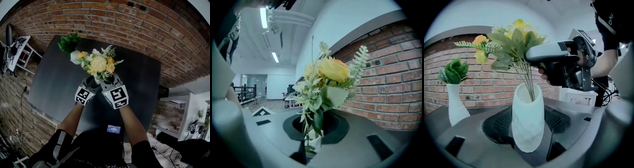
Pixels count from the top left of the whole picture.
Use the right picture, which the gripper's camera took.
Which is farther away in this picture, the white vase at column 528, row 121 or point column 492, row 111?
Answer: Point column 492, row 111 is deeper.
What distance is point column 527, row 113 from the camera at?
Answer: That's 8.0 centimeters.
